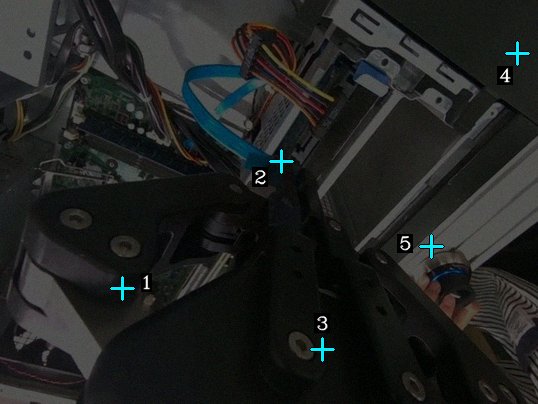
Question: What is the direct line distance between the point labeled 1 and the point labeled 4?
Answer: Approximately 17.1 cm.

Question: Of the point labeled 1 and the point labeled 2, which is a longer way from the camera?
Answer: The point labeled 2.

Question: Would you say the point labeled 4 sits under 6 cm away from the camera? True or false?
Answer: False.

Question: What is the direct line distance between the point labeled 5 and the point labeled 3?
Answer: Approximately 43.4 cm.

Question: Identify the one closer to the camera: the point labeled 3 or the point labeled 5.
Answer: The point labeled 3.

